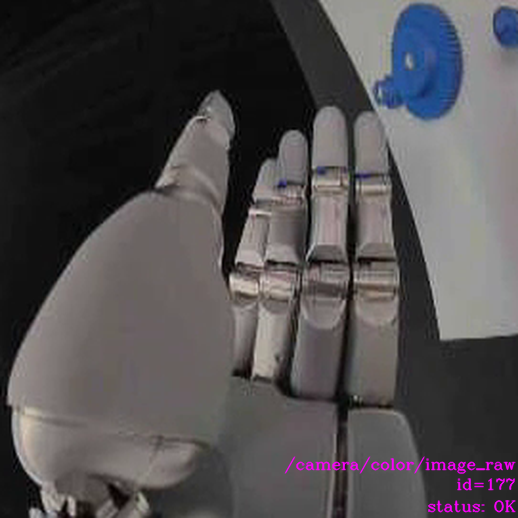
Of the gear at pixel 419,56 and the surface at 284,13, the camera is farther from the surface at 284,13.
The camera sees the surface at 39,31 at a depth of 82.8 cm.
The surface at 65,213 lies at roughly 74.2 cm from the camera.
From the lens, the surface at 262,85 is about 81.7 cm away.
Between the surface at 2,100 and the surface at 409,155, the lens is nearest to the surface at 409,155.
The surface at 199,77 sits 81.3 cm from the camera.
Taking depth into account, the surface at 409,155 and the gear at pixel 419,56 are 7.6 cm apart.
